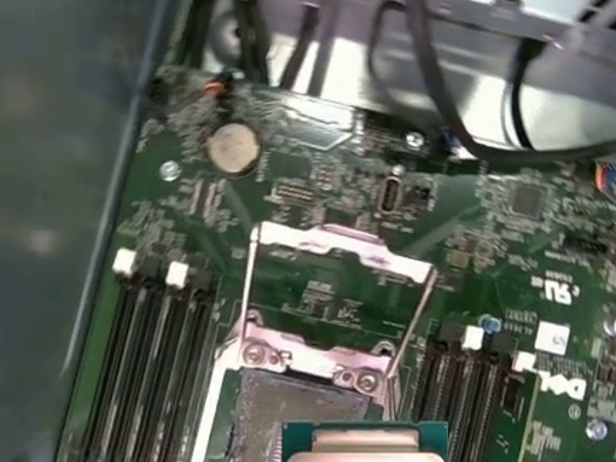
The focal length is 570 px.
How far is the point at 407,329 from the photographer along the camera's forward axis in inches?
8.95

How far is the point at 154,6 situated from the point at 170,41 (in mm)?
24

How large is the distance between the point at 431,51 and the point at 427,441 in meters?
0.117

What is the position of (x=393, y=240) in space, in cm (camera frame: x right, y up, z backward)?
(3.5, -0.4, -23.2)

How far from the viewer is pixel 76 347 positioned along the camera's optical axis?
0.734 ft

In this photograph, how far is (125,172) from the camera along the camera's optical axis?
23.5 centimetres

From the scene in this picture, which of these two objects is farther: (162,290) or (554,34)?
(162,290)

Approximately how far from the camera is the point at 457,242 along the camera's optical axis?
0.761ft

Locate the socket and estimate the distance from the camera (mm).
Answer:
[263,408], 221 mm

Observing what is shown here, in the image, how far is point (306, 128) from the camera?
0.780 feet

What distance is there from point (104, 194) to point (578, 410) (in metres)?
0.210

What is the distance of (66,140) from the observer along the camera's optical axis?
0.185 metres

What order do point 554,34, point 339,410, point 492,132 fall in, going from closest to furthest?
point 554,34 < point 339,410 < point 492,132

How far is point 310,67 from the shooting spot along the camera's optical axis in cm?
25.6

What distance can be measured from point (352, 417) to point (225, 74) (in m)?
0.143

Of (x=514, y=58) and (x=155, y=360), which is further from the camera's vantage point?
(x=514, y=58)

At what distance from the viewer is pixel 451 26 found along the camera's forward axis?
0.256 metres

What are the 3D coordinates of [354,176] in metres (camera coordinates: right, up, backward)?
(0.020, 0.022, -0.235)
